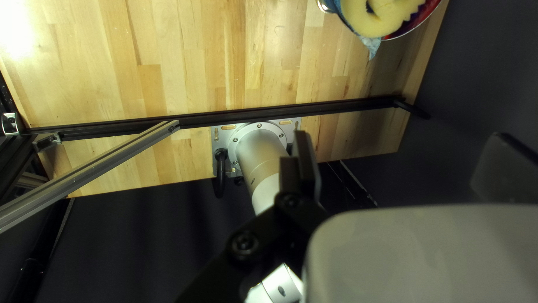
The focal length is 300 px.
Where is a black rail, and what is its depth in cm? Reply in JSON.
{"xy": [235, 115], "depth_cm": 57.2}
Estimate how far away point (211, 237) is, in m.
0.769
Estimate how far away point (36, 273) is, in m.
0.659
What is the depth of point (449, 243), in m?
0.069
